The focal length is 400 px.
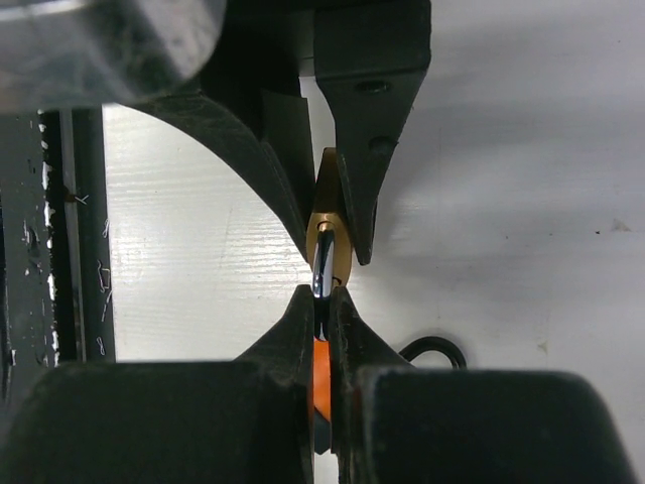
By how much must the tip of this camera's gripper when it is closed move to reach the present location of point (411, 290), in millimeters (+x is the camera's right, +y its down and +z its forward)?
(42, 3, 41)

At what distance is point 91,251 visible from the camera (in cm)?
25.9

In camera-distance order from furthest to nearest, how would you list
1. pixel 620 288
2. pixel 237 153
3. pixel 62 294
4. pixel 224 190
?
pixel 62 294
pixel 224 190
pixel 620 288
pixel 237 153

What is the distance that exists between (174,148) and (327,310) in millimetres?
150

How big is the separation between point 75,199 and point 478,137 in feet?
0.813

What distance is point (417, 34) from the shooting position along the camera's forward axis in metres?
0.067

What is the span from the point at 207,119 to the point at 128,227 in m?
0.166

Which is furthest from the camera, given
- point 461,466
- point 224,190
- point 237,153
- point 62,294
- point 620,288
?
point 62,294

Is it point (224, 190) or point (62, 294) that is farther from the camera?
point (62, 294)

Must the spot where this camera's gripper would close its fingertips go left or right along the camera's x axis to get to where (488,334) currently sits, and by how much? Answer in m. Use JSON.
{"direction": "right", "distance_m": 0.076}

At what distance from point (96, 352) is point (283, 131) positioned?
0.228 metres

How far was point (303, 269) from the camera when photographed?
204 mm

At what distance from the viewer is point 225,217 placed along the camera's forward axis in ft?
0.701

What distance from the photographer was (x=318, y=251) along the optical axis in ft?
0.466

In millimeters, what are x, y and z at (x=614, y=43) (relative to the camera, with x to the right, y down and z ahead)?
(119, -84, 161)

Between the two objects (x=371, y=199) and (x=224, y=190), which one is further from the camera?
(x=224, y=190)

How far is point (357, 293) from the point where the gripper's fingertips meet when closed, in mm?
51

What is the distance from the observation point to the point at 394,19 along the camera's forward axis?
2.64 inches

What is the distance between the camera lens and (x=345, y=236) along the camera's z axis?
150mm

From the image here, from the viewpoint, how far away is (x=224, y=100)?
3.35 inches

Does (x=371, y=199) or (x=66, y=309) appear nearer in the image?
(x=371, y=199)

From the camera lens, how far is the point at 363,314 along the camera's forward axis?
19.7 centimetres

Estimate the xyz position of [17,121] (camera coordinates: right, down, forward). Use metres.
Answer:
(-0.195, -0.079, 0.247)

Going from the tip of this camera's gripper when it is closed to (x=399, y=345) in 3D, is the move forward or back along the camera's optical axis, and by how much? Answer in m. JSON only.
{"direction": "forward", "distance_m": 0.044}

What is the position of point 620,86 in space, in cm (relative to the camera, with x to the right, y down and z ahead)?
(12.2, -6.7, 16.2)

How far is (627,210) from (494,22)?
9.9 centimetres

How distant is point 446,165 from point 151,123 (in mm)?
163
